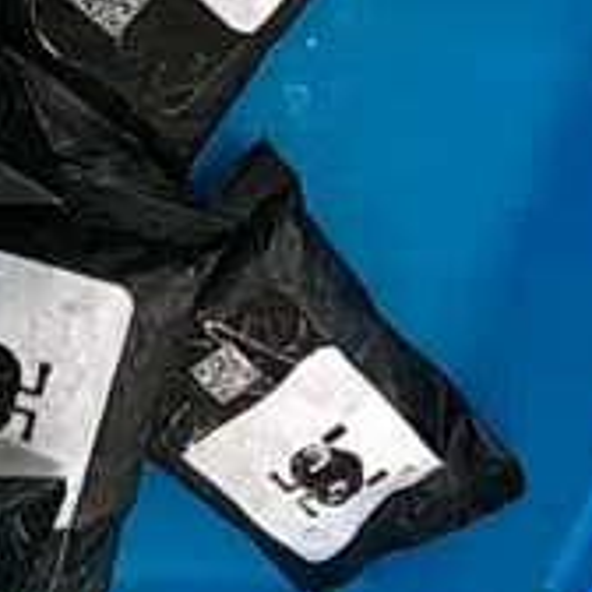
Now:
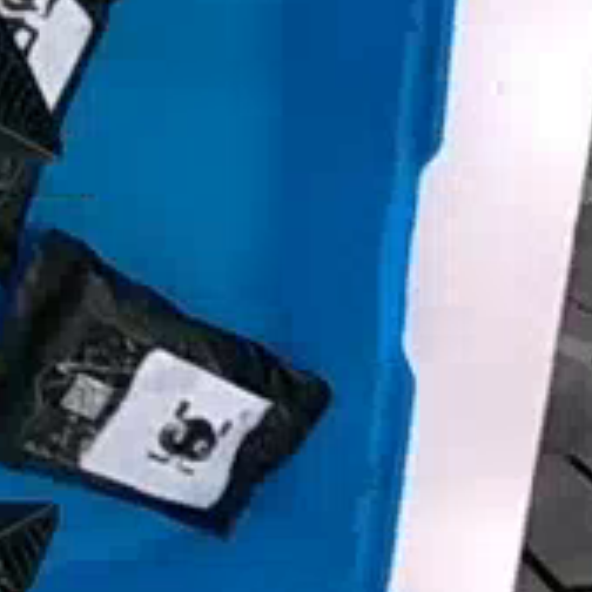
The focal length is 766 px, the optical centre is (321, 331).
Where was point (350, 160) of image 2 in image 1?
out of view
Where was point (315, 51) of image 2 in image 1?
out of view
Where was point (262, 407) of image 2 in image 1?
[430, 466]
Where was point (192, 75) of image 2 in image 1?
[474, 13]
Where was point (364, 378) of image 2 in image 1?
[578, 484]
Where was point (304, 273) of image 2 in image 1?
[536, 314]
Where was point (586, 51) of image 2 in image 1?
out of view
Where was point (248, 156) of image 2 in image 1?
[510, 142]
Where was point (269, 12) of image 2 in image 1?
out of view
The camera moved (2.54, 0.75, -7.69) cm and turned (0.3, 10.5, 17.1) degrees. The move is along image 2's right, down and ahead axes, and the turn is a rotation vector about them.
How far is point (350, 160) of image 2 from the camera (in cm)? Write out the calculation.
In image 1: out of view, so can't triangulate
Estimated depth: about 29.1 cm
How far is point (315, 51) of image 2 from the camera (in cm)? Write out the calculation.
In image 1: out of view, so can't triangulate
Estimated depth: about 29.2 cm
